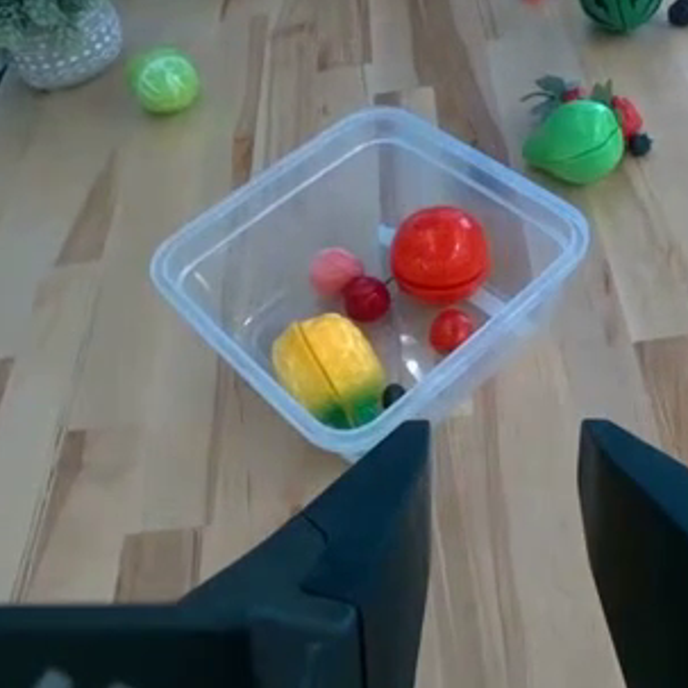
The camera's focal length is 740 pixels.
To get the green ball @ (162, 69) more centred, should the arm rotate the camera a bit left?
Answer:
yes
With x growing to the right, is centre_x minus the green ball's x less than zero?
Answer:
no
